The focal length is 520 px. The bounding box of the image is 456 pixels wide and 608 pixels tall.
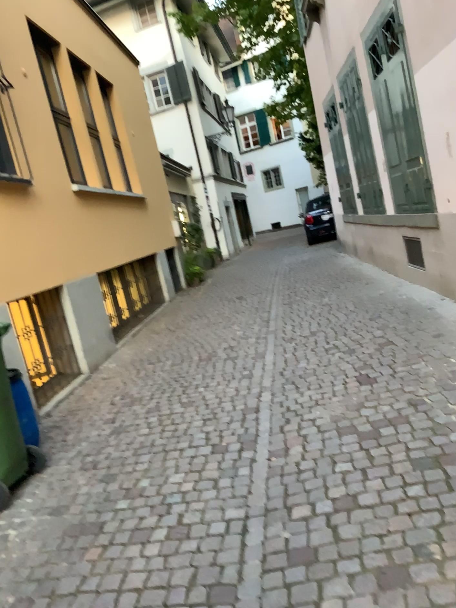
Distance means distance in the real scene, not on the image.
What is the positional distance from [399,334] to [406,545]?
2785 millimetres

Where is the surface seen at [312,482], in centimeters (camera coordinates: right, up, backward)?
(41, -87, -255)

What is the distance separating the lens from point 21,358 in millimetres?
4001

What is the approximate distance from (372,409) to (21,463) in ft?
7.11

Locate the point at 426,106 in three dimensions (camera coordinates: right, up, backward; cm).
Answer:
(173, 172, -449)

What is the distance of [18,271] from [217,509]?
3.05m

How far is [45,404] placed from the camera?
4782mm

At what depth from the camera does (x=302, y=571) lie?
6.44 feet

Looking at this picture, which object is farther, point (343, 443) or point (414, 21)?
point (414, 21)

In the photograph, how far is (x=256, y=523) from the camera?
2328mm

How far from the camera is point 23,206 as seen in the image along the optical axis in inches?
188

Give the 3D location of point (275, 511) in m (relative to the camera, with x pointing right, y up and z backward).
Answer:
(0.22, -0.95, -2.39)

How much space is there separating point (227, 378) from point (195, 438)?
1178 mm

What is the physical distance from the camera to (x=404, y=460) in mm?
2513

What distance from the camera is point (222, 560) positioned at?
214 cm

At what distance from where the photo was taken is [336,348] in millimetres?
4576

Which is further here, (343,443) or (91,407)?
(91,407)

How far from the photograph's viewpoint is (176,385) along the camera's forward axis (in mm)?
4553

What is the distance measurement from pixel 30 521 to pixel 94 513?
350 mm

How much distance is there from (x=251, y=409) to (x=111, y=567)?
164 cm
